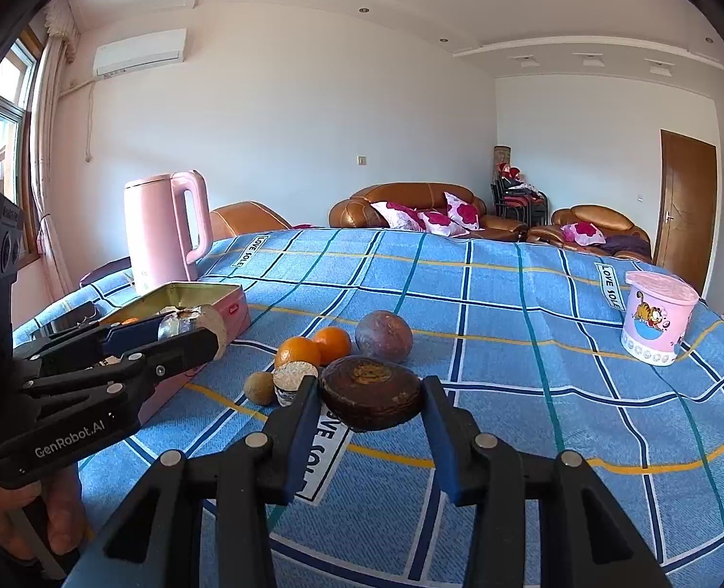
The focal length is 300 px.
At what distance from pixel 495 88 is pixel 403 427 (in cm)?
518.7

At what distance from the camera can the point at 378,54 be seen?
95.87 inches

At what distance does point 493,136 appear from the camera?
12.350 ft

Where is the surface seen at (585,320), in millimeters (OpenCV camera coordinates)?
(285, 30, 298)

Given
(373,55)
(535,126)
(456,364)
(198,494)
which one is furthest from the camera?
(535,126)

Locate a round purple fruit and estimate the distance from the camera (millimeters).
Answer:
(383, 337), 233 millimeters

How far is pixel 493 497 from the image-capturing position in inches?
2.01

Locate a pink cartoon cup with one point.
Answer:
(659, 317)

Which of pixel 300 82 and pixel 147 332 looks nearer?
pixel 147 332

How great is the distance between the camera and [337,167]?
2.63 meters

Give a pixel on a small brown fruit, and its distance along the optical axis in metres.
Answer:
(259, 387), 0.199 metres

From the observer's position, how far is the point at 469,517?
112 millimetres

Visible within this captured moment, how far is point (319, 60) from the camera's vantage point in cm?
215.7

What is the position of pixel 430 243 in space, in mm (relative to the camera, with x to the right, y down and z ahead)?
(107, -80, 452)

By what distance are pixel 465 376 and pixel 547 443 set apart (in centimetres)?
9.3

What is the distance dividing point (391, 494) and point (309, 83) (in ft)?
9.71

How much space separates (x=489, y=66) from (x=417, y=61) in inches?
52.56

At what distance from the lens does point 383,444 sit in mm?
170

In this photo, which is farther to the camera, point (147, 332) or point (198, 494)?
point (147, 332)

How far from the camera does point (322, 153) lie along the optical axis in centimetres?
251.4
